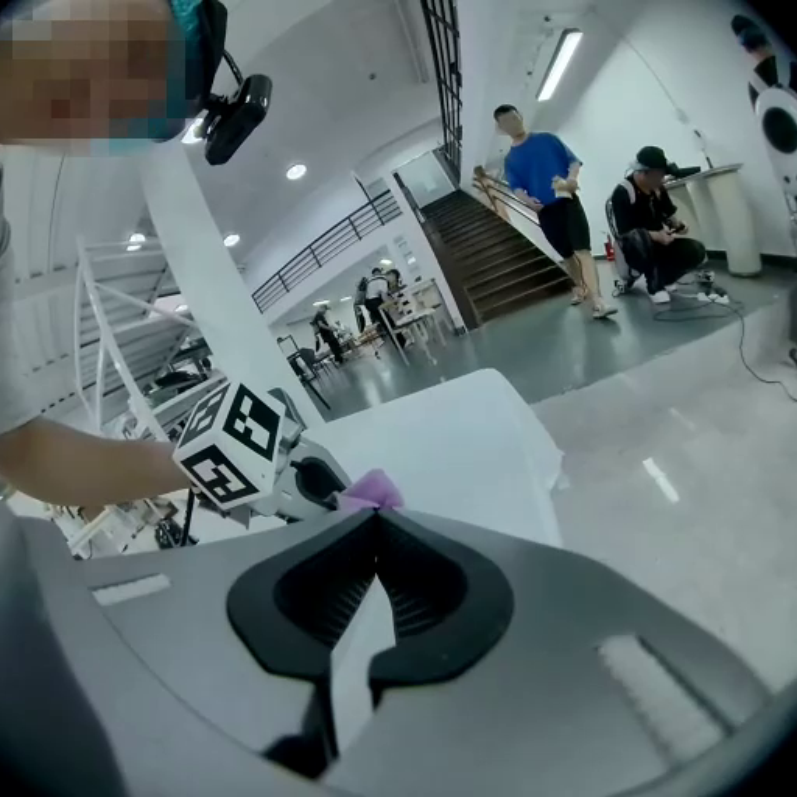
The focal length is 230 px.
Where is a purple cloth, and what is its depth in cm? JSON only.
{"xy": [371, 491], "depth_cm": 24.7}
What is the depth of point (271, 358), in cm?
115.9
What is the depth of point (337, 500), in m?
0.245
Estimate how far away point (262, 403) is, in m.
0.202
